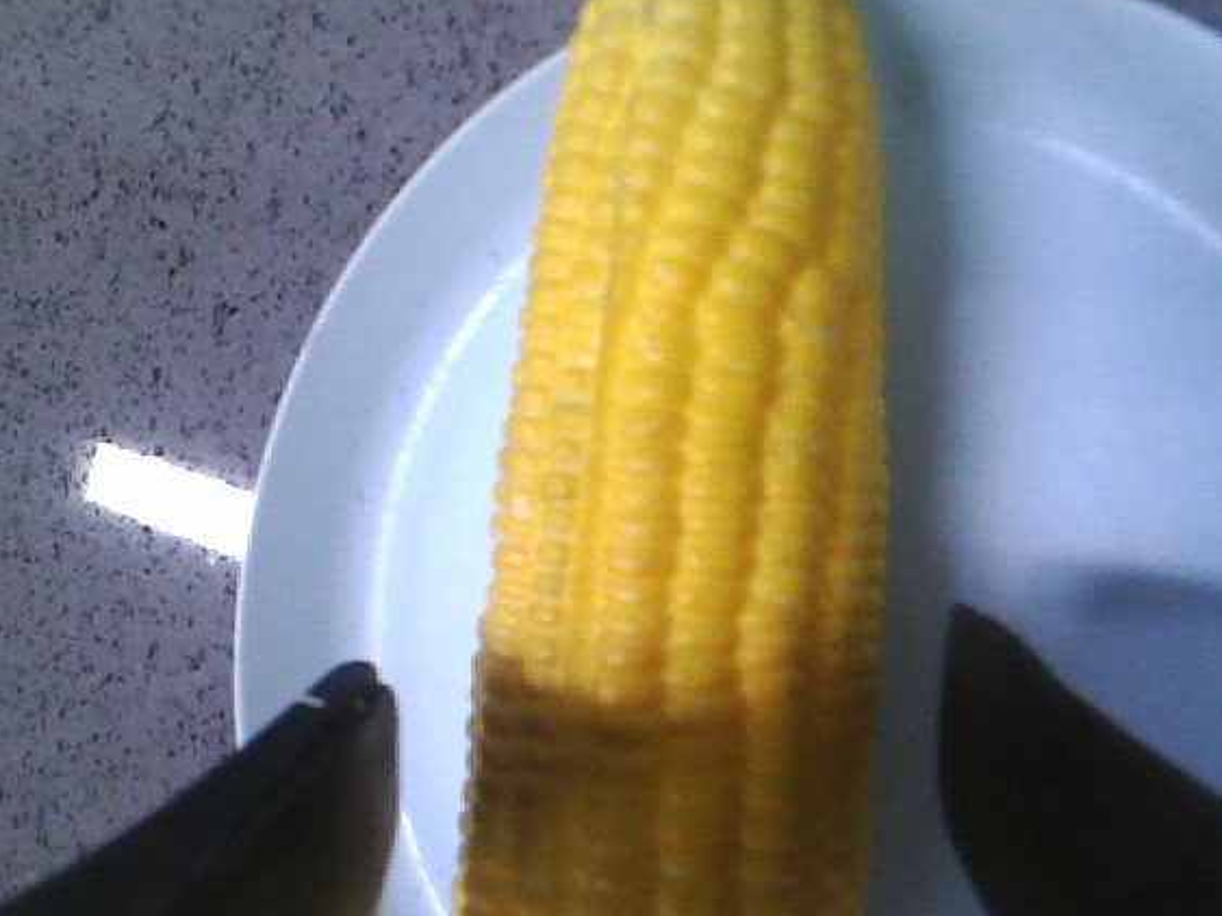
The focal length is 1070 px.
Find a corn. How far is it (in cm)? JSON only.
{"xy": [676, 693], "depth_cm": 11.2}
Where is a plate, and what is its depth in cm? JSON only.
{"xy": [1121, 209], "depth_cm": 13.6}
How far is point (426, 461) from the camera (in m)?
0.190
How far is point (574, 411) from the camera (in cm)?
12.1
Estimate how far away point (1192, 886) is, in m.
0.070
